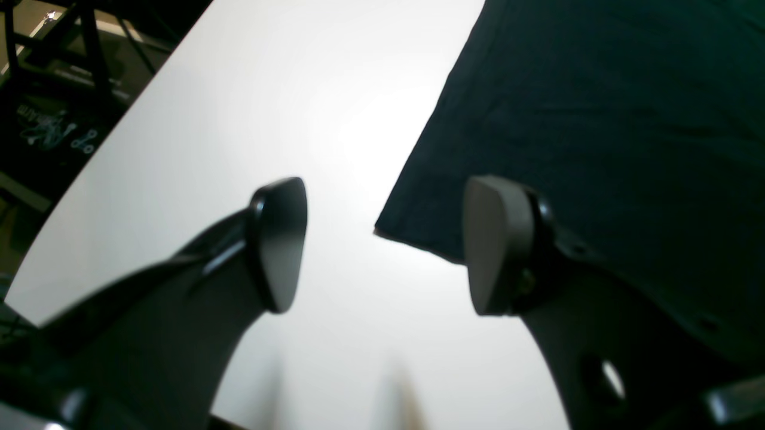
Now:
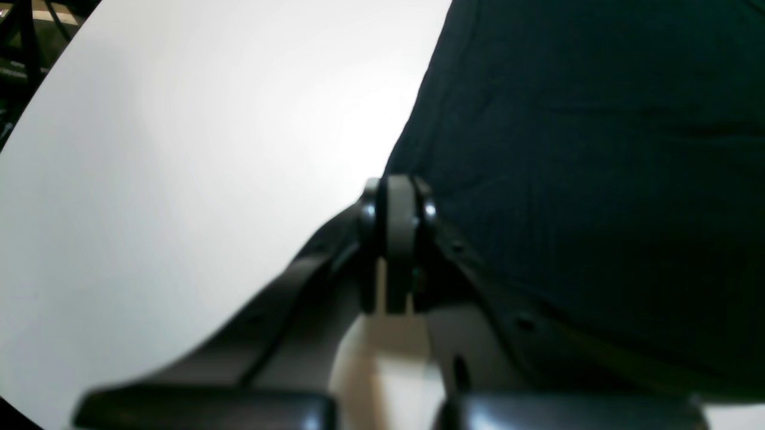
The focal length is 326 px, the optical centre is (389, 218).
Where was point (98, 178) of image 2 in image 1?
[180, 176]
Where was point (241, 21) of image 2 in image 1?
[295, 52]
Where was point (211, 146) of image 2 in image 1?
[268, 154]
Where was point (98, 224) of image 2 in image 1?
[179, 212]
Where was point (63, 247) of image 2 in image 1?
[152, 228]
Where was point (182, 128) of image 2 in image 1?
[245, 138]
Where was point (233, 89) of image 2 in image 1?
[287, 108]
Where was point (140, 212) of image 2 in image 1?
[211, 204]
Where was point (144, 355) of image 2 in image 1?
hidden
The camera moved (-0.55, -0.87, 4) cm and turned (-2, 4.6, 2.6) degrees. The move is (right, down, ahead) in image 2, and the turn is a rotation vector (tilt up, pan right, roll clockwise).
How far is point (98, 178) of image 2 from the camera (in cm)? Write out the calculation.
Match in image 1: (180, 176)
Lens distortion: small
With the camera's turn undone = (180, 176) rotated by (2, -4.6, -2.6) degrees = (138, 172)
Disparity in x = 138 - 98 = 40 px
Pixels from centre = 138 - 389 = -251 px
Depth = (focal length * move right - pixels from centre * move ahead) / disparity = (326 * (-0.55) - (-251) * 4) / 40 = (-179.3 - (-1004)) / 40 = 824.7 / 40 = 20.6 cm
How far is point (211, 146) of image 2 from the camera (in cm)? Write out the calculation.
Match in image 1: (268, 154)
Lens distortion: small
With the camera's turn undone = (268, 154) rotated by (2, -4.6, -2.6) degrees = (233, 146)
Disparity in x = 233 - 211 = 22 px
Pixels from centre = 233 - 389 = -156 px
Depth = (focal length * move right - pixels from centre * move ahead) / disparity = (326 * (-0.55) - (-156) * 4) / 22 = (-179.3 - (-624)) / 22 = 444.7 / 22 = 20.2 cm
